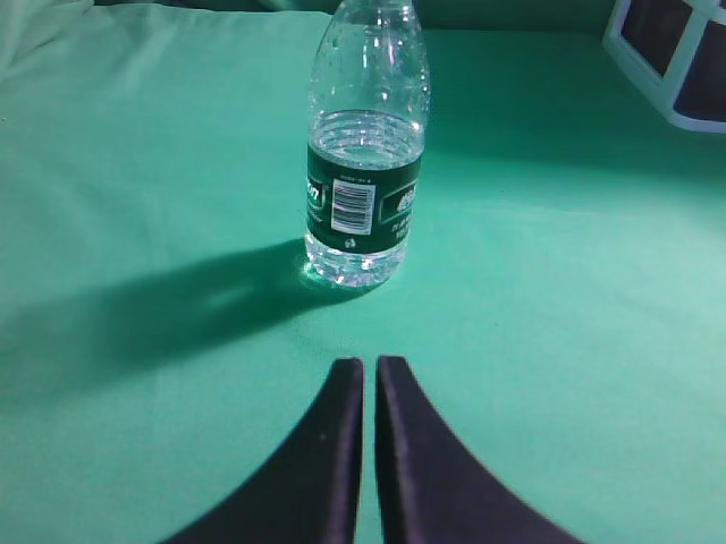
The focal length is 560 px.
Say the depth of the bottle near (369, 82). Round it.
10 inches

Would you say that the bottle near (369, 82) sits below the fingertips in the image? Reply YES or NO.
NO

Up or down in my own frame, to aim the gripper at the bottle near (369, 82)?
up

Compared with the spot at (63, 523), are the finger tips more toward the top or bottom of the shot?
top

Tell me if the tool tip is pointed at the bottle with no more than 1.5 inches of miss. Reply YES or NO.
NO

